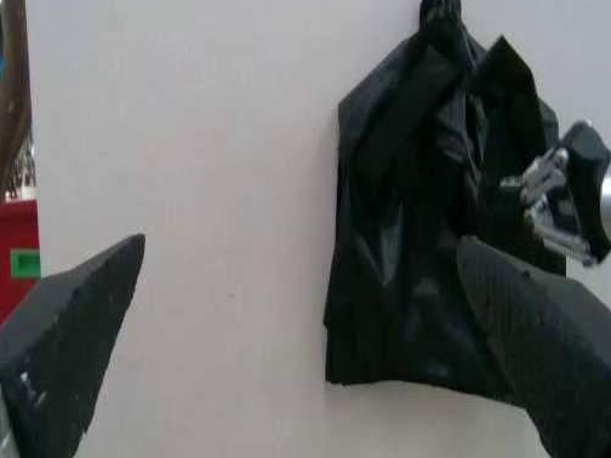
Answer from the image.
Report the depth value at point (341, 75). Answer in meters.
0.556 m
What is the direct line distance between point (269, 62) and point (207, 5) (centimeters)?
10.0 cm
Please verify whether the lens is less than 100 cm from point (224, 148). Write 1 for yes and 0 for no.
1
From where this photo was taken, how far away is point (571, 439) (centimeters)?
8.6 cm
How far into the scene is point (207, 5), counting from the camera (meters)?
0.528 m
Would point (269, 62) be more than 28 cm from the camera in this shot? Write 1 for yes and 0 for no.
1
